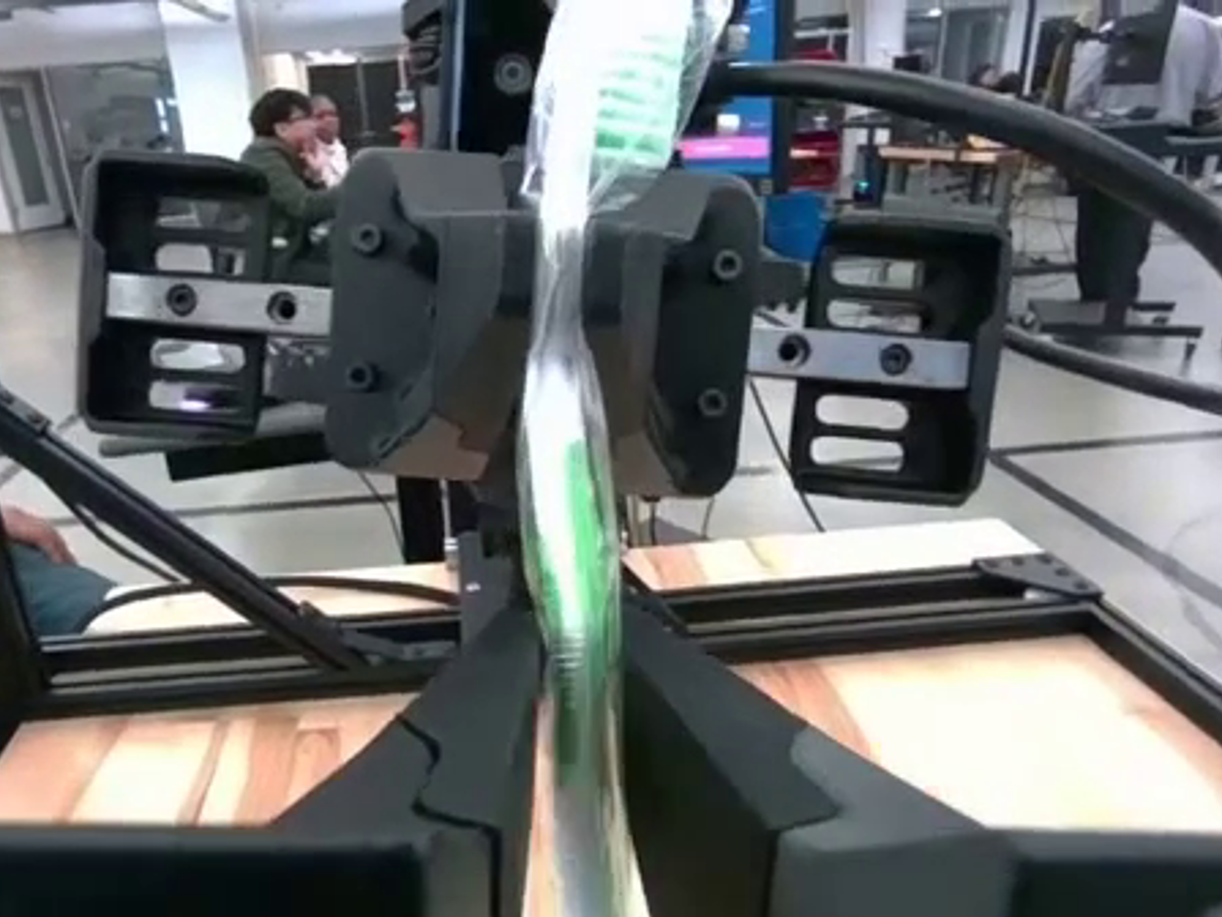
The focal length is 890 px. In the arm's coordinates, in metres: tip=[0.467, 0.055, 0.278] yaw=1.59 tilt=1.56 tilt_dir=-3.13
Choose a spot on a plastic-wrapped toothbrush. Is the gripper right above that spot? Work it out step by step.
Plastic-wrapped toothbrush: at (631, 45)
Spot straight below the gripper: (573, 644)
Gap right in the picture ≈ 0.011 m
Gap up in the picture ≈ 0.025 m
Picture right, in the arm's axes = (cos(yaw), sin(yaw)) = (cos(1.59), sin(1.59)) = (-0.019, 1.000)
Picture up, in the arm's axes = (-sin(yaw), cos(yaw)) = (-1.000, -0.019)
Move = gap right × picture right + gap up × picture up = 0.011 × (-0.019, 1.000) + 0.025 × (-1.000, -0.019) = (-0.025, 0.011) m
New position = tip + move = (0.467, 0.055) + (-0.025, 0.011) = (0.442, 0.066) m
Distance to move = √((-0.025)² + 0.011²) = 0.027 m
Lined up (within 0.02 m)? 0.027 ≥ 0.02, so no
